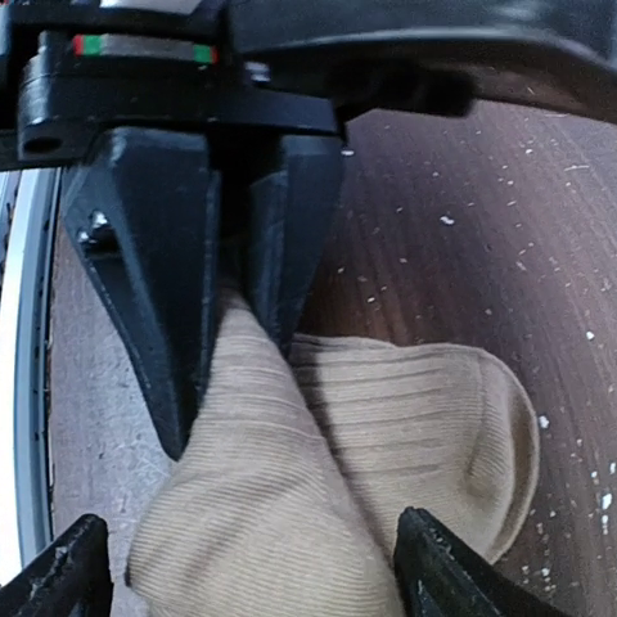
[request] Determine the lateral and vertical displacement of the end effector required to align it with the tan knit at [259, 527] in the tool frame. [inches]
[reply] Jog 0.0 in to the right and 0.7 in up.
